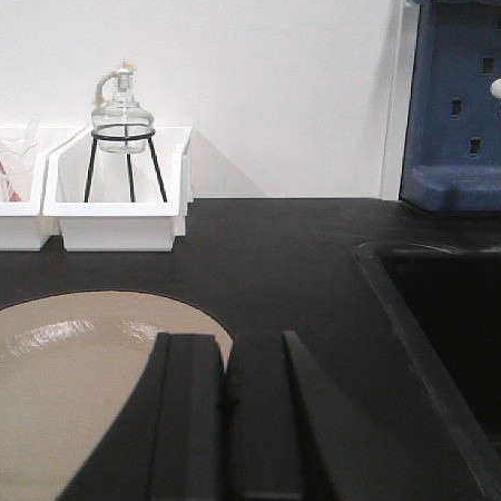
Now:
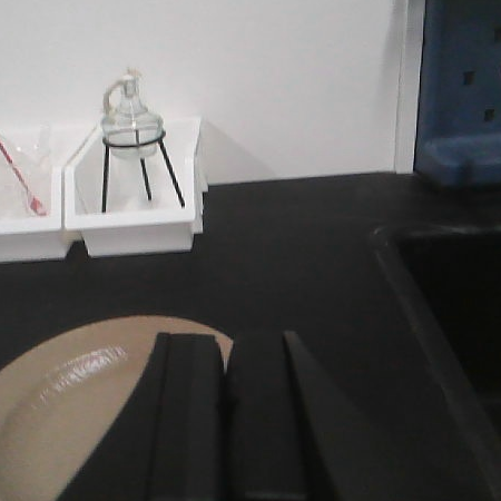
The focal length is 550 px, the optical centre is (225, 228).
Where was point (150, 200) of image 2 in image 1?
[134, 202]
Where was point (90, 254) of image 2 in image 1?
[66, 247]
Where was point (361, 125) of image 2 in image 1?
[350, 148]
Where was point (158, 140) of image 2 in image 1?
[147, 137]
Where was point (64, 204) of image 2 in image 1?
[44, 191]
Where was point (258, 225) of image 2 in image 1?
[242, 233]
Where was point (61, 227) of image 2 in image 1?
[39, 213]
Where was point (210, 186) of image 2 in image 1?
[196, 198]
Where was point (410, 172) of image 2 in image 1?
[395, 199]
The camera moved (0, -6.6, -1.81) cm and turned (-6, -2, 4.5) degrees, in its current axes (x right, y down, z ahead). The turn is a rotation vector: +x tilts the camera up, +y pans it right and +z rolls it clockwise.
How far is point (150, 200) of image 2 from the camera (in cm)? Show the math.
In image 1: (134, 202)
Lens distortion: small
With the camera's turn undone = (134, 202) rotated by (6, 2, -4.5) degrees = (149, 151)
Parallax in y = 151 - 200 = -49 px
Pixels from centre = 151 - 228 = -77 px
Depth = (focal length * move down - pixels from centre * move ahead) / parallax = (550 * (-6.6) - (-77) * (-1.81)) / (-49) = (-3630 - 139.37) / (-49) = -3769.37 / (-49) = 76.9 cm
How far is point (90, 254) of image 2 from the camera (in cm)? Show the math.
In image 1: (66, 247)
Lens distortion: small
With the camera's turn undone = (66, 247) rotated by (6, 2, -4.5) degrees = (86, 201)
Parallax in y = 201 - 254 = -53 px
Pixels from centre = 201 - 228 = -27 px
Depth = (focal length * move down - pixels from centre * move ahead) / parallax = (550 * (-6.6) - (-27) * (-1.81)) / (-53) = (-3630 - 48.87) / (-53) = -3678.87 / (-53) = 69.4 cm
